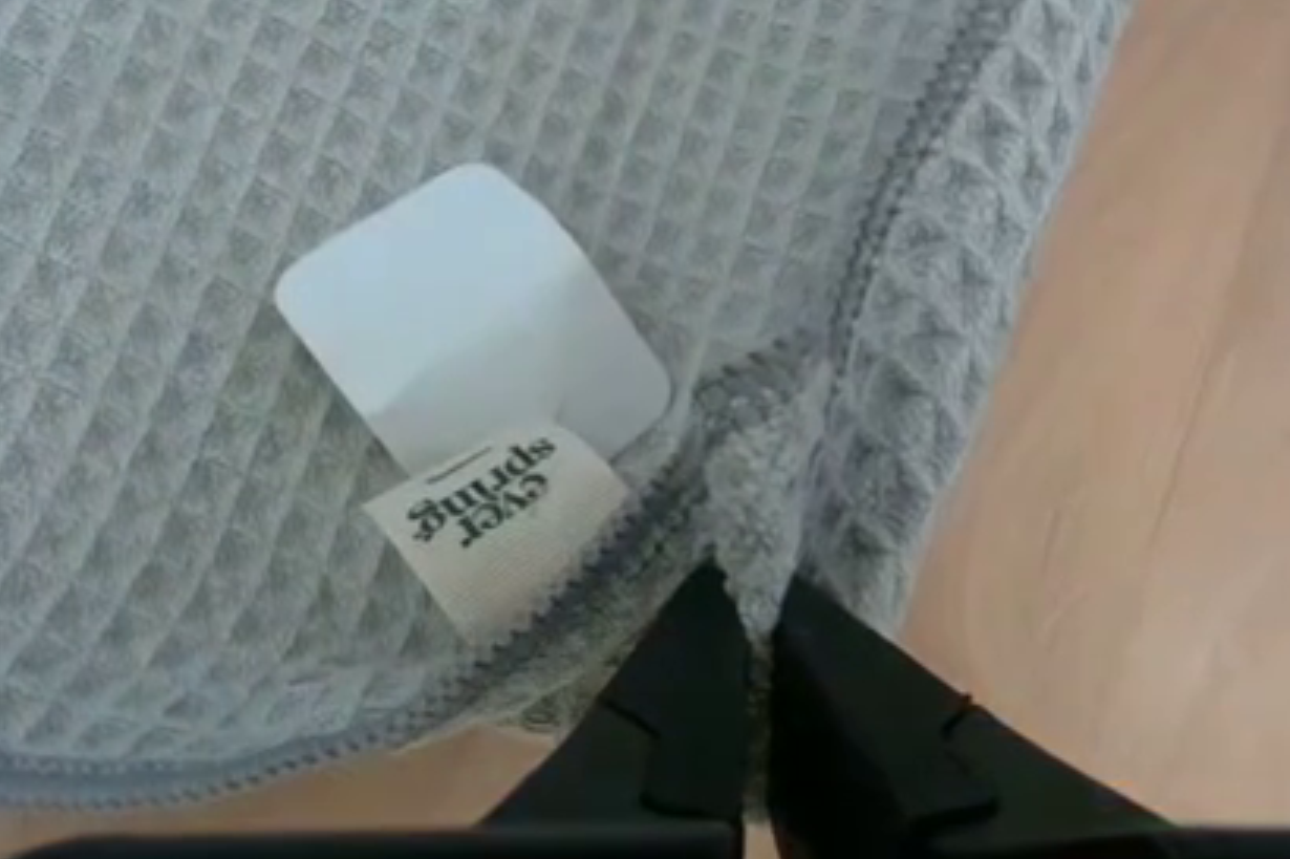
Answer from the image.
Tell me how wide the small white tag at (492, 520) is. Answer: 27 mm
What is the distance between the small white tag at (492, 520) and the grey towel at (23, 95), measured point to point? Answer: 82 mm
What's the range from the camera to the grey towel at (23, 95)? Answer: 130 mm
